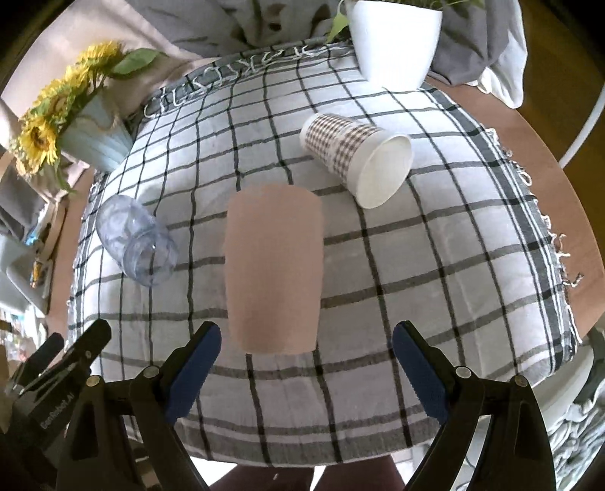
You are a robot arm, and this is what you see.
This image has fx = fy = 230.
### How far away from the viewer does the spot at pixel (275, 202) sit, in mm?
Roughly 145 mm

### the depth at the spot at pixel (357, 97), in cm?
Roughly 27.0 cm

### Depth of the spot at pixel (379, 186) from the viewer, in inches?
Roughly 7.4 in

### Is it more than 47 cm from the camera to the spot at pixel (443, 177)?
No

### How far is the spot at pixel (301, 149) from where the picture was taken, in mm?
Roughly 246 mm

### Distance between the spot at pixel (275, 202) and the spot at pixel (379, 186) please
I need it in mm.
Roughly 97 mm

